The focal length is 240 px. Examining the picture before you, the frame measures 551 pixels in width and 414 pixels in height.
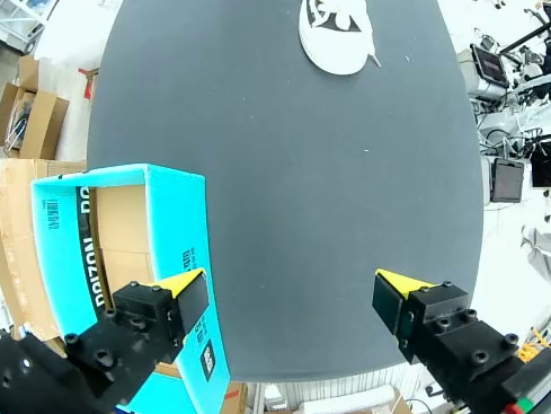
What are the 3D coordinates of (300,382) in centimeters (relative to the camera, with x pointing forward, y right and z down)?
(33.9, 3.7, 31.5)

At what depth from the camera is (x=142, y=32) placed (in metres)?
0.301

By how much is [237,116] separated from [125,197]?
21.3cm

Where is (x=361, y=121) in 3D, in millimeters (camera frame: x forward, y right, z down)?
(300, 118, -118)

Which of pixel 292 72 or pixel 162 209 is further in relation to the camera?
pixel 292 72

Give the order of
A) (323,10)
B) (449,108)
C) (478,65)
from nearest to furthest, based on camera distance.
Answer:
(323,10), (449,108), (478,65)

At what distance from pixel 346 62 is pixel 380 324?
398mm

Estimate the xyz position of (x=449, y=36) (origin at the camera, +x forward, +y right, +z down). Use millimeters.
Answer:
(275, 330, -323)

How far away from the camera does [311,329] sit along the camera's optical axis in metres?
0.328

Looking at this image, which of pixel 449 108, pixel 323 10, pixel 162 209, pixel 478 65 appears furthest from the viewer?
pixel 478 65

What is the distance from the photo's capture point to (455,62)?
280mm

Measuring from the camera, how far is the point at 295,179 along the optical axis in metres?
0.311

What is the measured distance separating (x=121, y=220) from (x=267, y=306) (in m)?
0.262

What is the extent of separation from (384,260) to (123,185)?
1.348 ft

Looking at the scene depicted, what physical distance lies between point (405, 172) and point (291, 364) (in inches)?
14.00

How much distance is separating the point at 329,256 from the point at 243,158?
0.176m

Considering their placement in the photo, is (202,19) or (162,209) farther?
(202,19)

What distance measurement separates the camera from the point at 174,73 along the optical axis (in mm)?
306

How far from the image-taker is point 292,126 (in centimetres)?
30.5

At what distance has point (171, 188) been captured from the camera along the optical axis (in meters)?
0.216

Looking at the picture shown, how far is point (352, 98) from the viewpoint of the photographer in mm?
298

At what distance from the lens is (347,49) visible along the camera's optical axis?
0.255m

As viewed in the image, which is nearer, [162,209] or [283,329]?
[162,209]
